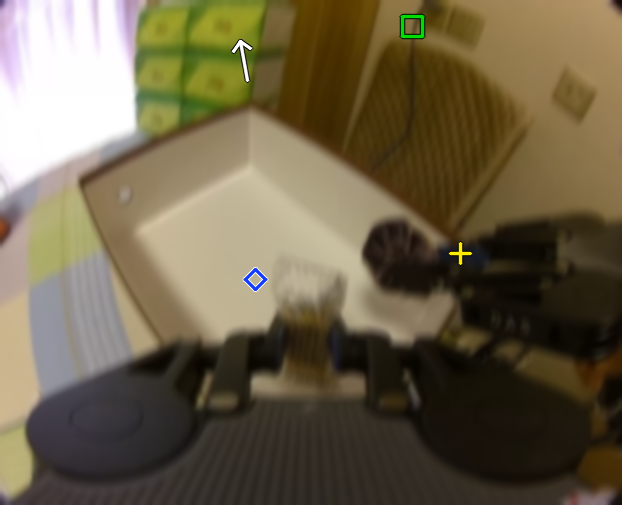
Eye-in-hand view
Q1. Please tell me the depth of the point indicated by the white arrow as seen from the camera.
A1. about 12.2 in

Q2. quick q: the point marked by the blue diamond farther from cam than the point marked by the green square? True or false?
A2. false

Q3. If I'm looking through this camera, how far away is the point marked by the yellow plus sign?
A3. about 6.8 in

